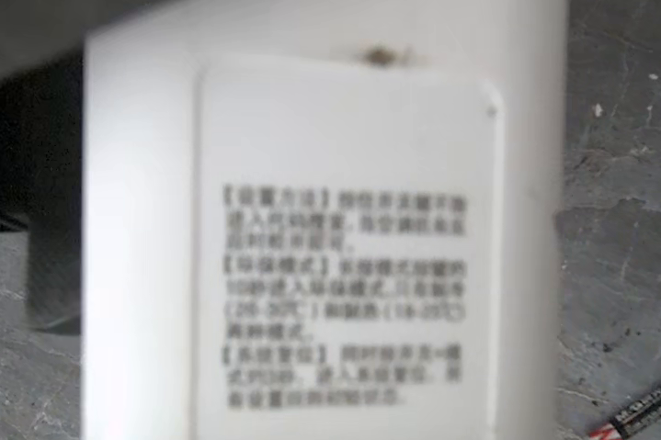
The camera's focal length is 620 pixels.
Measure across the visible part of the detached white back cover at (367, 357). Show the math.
True size: about 4.9 cm
Edges: (84, 354), (553, 359)
Size in pixels = sqrt((553 - 84)^2 + (359 - 354)^2) = 469 px
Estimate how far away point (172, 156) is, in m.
0.056
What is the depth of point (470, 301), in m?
0.063
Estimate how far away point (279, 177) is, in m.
0.058
